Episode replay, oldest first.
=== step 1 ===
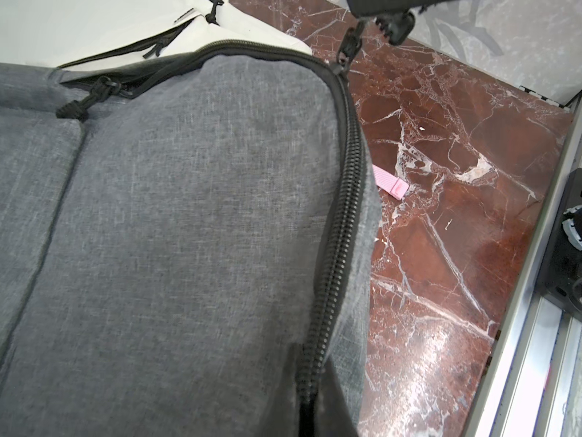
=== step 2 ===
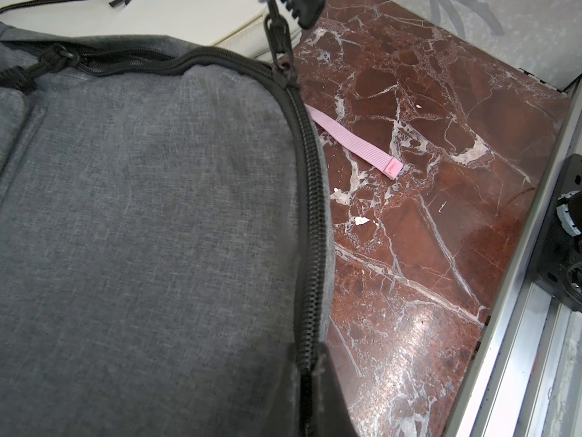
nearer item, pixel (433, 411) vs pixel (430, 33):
pixel (433, 411)
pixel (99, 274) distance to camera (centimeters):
12.4
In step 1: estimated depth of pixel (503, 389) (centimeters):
21.1
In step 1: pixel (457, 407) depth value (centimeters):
20.6
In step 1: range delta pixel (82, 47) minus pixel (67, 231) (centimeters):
16.2
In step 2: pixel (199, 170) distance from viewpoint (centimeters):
12.9
